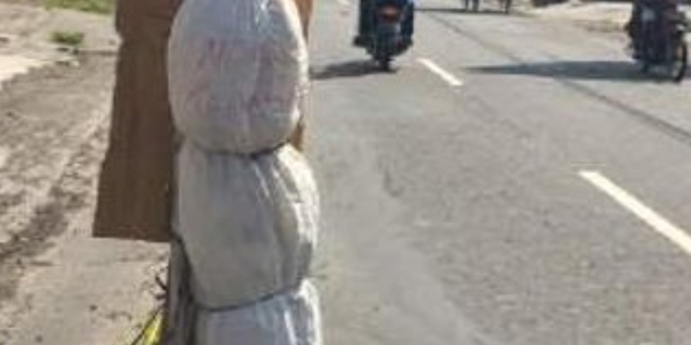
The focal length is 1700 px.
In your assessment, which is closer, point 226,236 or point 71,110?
point 226,236

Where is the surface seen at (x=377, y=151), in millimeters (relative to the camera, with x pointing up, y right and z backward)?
(162, 247, -13218)

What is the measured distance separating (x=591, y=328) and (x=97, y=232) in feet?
10.6

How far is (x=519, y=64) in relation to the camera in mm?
22842

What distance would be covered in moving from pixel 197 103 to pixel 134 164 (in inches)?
17.1

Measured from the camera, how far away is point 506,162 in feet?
42.1

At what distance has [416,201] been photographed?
35.9 feet

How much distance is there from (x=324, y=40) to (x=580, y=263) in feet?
56.7

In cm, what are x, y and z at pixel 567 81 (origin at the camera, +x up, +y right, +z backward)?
(110, 269, -2052)

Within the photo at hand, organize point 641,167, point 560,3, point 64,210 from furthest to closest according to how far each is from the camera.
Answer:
point 560,3, point 641,167, point 64,210

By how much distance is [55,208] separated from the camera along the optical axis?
10.3 meters

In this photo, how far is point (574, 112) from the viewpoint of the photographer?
16.8 m

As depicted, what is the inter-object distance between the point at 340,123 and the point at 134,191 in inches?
400

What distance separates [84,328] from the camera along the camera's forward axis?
287 inches

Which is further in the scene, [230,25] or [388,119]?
[388,119]

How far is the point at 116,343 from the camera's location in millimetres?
7006

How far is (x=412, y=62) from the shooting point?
72.9 feet

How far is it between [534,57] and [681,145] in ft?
33.4

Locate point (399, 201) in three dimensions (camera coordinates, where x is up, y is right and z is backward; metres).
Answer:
(-0.19, 0.34, -10.93)

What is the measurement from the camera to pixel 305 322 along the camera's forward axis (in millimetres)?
4712

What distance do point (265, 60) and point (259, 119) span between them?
159mm

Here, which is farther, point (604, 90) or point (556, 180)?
point (604, 90)

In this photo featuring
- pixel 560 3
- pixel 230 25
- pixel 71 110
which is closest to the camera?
pixel 230 25
